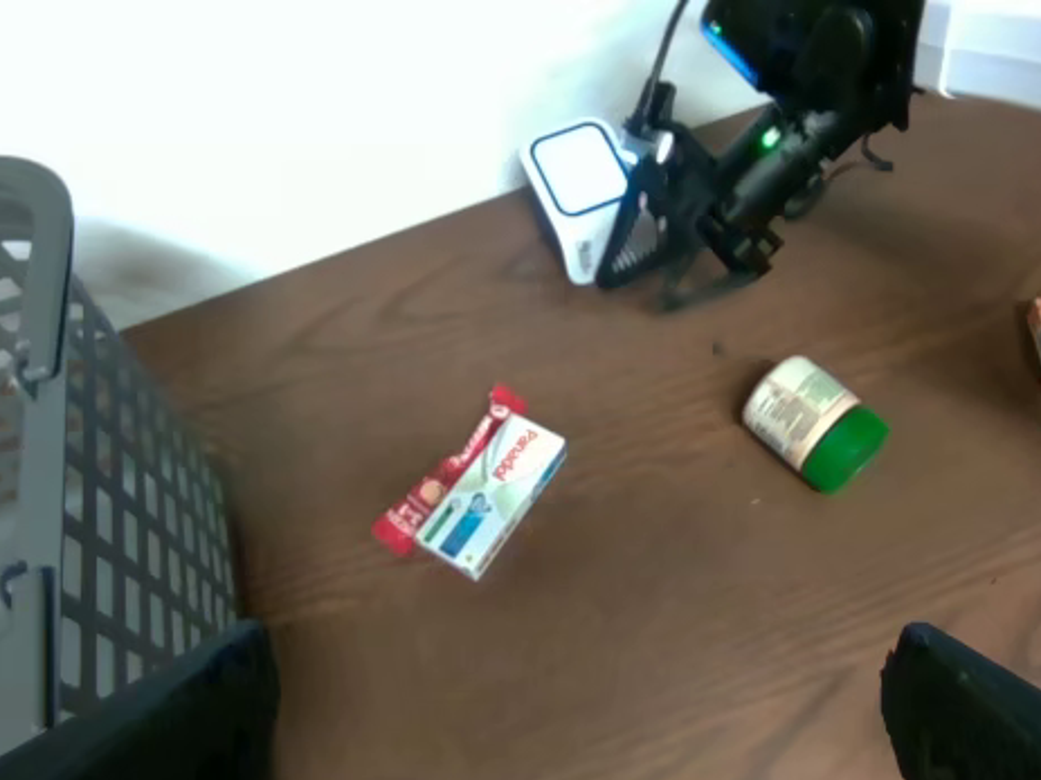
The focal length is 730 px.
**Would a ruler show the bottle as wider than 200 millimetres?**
no

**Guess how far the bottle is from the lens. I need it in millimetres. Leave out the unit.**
510

